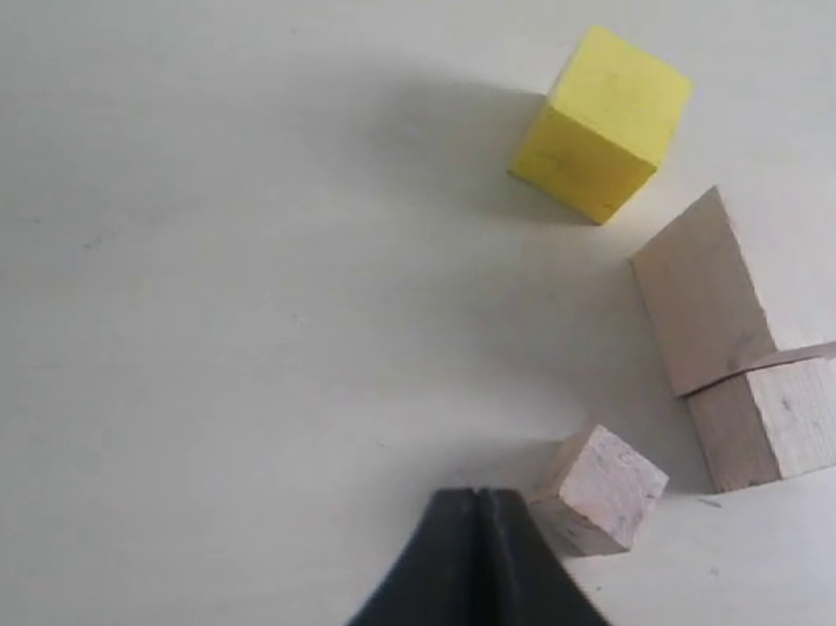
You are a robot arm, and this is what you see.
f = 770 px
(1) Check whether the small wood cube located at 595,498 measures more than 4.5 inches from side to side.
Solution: nope
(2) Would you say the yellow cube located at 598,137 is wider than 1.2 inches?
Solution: yep
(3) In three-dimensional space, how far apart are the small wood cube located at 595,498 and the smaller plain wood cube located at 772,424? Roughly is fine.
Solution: ~4 inches
